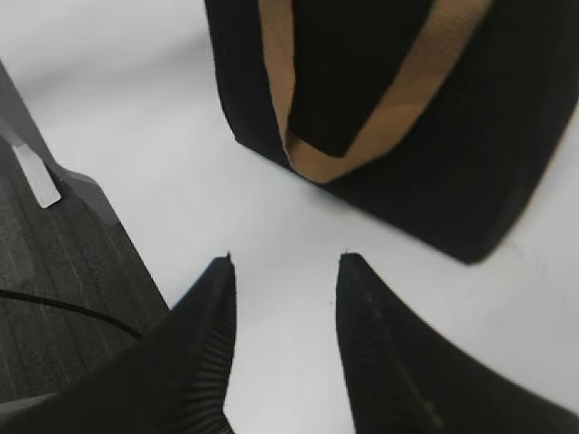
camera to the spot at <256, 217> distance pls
Roughly 381 millimetres.
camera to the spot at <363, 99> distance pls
Roughly 269 millimetres.
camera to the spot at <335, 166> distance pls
Roughly 317 millimetres.
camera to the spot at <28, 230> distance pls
Roughly 1399 millimetres.
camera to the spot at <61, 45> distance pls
Roughly 533 millimetres.
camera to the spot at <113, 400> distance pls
Roughly 62 millimetres.
